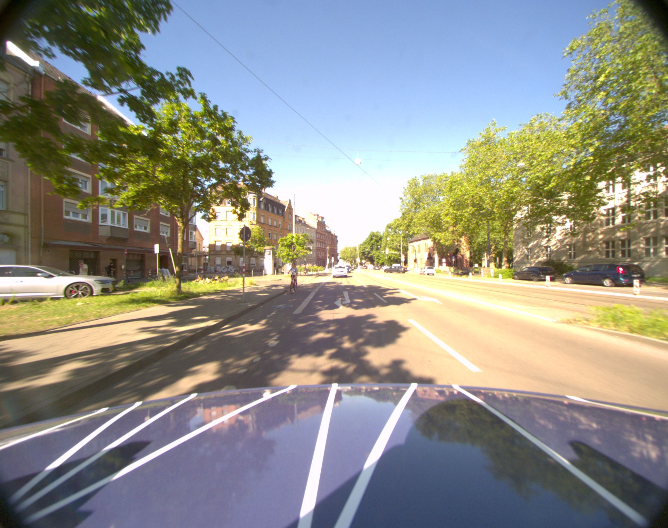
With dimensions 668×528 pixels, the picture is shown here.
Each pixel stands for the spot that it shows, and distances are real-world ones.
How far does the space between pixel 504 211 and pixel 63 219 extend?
151 feet

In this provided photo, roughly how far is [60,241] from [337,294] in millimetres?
23912

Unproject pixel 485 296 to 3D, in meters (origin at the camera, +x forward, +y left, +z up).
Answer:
(10.96, -7.04, -1.39)

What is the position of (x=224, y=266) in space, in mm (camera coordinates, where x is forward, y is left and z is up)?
(52989, 25127, -103)

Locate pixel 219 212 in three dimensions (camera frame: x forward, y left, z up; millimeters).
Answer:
(52950, 26091, 12112)

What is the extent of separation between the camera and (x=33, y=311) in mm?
7063

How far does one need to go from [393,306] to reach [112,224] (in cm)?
2861

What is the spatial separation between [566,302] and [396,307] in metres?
6.83

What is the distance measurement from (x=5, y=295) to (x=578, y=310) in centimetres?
1940

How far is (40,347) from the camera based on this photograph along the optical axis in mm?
4338

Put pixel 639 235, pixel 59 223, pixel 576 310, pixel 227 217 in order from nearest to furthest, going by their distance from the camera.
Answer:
pixel 576 310
pixel 59 223
pixel 639 235
pixel 227 217

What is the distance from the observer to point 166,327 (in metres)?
5.86

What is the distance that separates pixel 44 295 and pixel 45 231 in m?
15.6

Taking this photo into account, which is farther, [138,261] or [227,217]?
[227,217]

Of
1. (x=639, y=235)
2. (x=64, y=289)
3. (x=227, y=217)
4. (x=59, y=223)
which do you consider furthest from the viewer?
(x=227, y=217)

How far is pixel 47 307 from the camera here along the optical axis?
25.4 ft

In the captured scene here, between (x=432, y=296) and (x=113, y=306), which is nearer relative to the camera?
(x=113, y=306)

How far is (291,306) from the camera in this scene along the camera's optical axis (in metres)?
9.59

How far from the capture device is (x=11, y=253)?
54.8ft

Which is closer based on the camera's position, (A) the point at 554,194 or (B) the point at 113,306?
(B) the point at 113,306

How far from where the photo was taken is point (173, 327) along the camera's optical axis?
5.94 meters

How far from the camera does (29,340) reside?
180 inches

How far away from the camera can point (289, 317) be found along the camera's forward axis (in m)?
7.65
